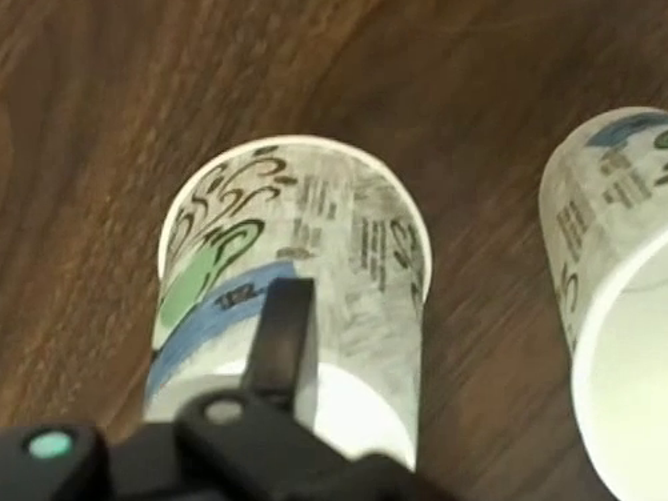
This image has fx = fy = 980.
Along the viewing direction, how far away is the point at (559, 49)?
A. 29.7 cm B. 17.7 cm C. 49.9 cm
A
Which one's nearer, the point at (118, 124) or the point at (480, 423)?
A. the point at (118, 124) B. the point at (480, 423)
A
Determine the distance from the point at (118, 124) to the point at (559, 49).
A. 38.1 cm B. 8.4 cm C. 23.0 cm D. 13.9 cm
D
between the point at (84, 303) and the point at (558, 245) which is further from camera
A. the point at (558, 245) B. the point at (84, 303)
B
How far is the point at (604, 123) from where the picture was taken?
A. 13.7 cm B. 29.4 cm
B
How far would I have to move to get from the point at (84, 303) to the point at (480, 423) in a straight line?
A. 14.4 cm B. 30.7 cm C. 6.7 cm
A
